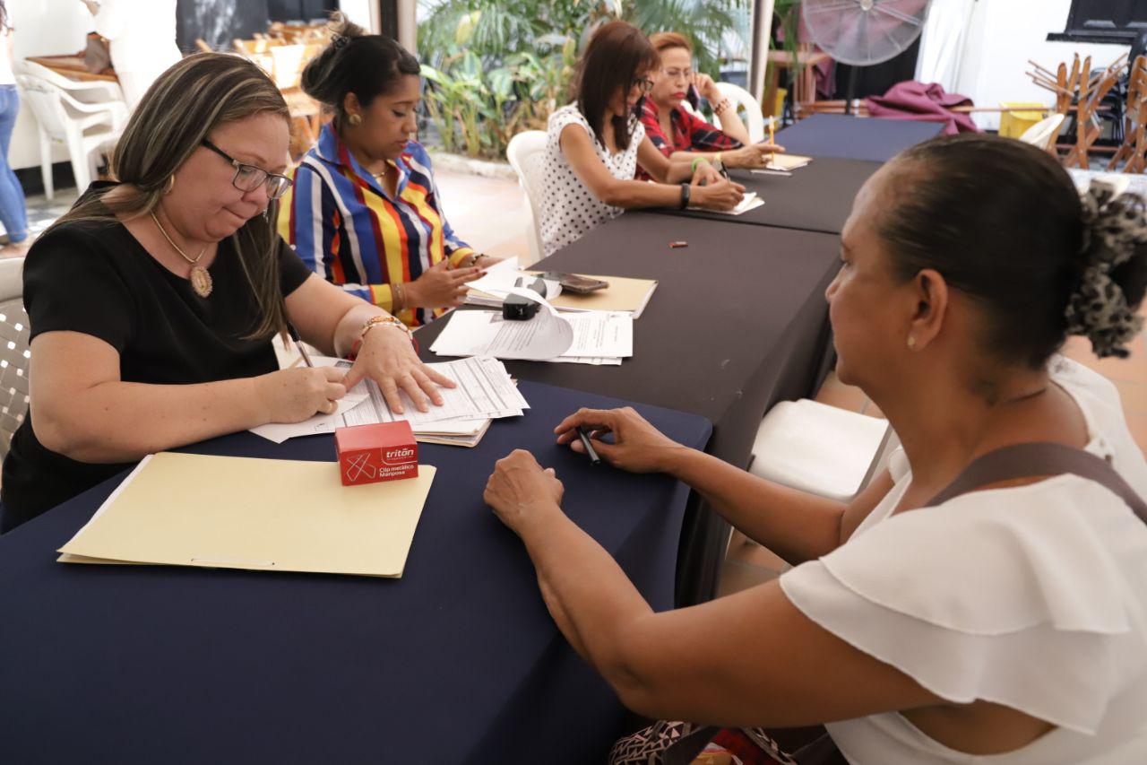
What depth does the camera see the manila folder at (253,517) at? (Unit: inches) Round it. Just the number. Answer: 47
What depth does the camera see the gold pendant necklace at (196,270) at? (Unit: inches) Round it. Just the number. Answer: 58
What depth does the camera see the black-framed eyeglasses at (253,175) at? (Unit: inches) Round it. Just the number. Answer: 56
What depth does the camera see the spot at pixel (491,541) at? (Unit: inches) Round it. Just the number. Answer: 46
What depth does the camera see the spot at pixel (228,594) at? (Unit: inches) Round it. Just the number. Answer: 43
